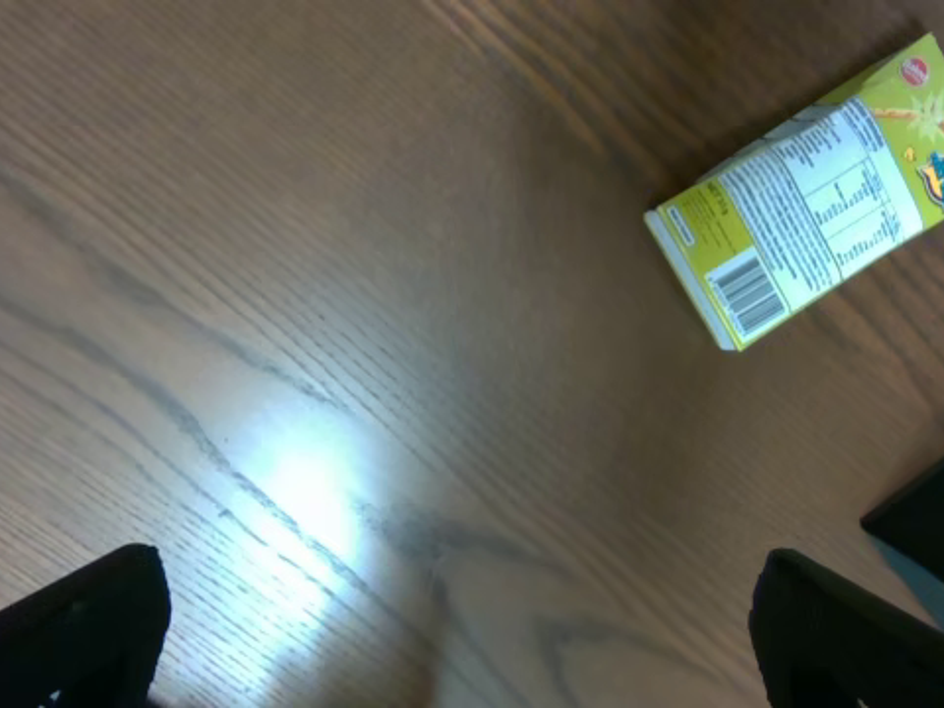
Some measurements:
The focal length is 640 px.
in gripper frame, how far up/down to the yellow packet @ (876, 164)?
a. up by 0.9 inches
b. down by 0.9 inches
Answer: a
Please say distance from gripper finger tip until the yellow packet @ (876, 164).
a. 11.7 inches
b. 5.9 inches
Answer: a
